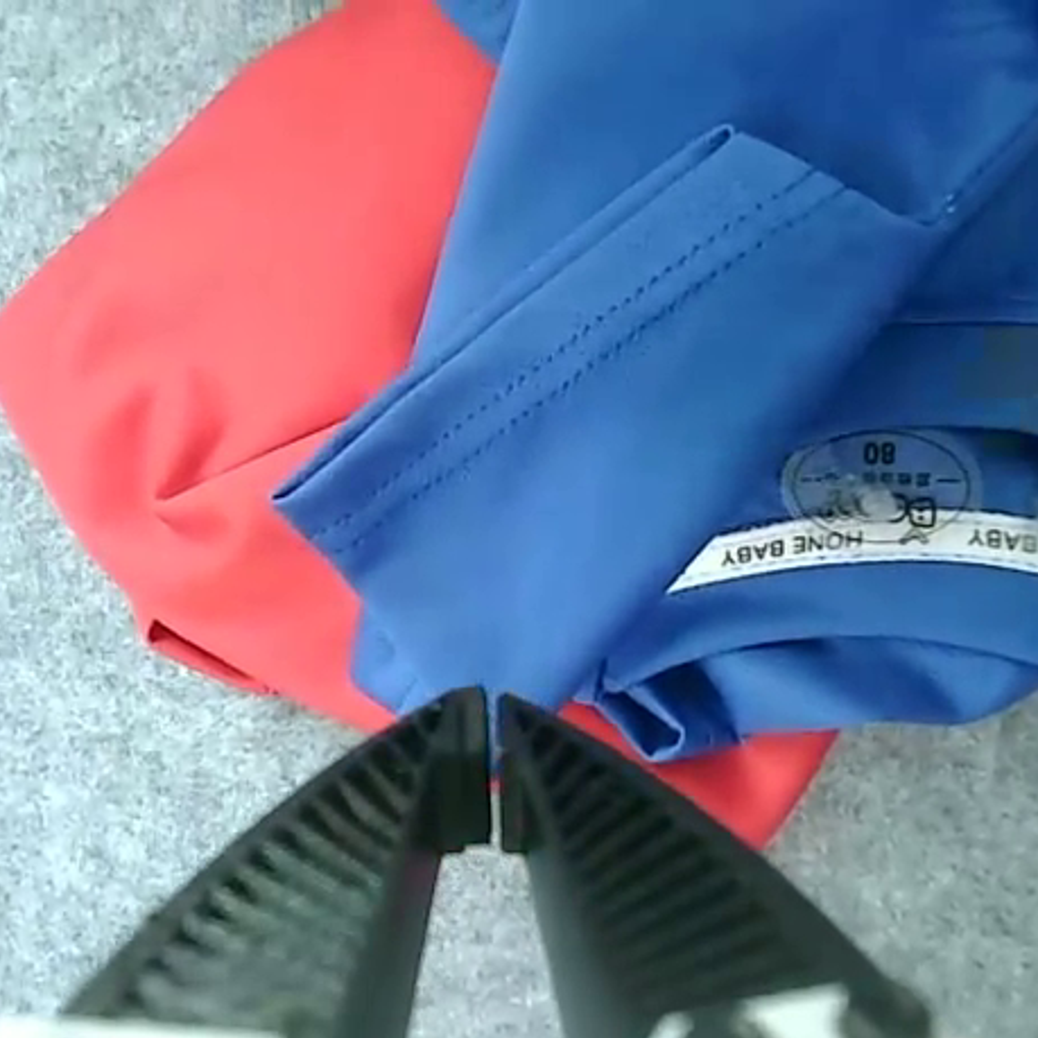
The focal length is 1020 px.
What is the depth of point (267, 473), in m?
0.202
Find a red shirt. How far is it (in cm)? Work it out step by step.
Pixel: (254, 342)
Edges: (160, 650), (256, 59)
Span in pixels = √((256 - 160)² + (650 - 59)²) = 599 px
True span ≈ 12.8 cm
Depth = focal length · true span / span in pixels = 1020 · 12.8 / 599 = 21.8 cm
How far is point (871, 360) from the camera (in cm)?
19.1
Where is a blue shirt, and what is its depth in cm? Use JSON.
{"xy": [731, 342], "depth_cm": 17.7}
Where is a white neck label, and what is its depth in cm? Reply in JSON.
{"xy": [880, 543], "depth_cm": 19.6}
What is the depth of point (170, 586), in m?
0.213
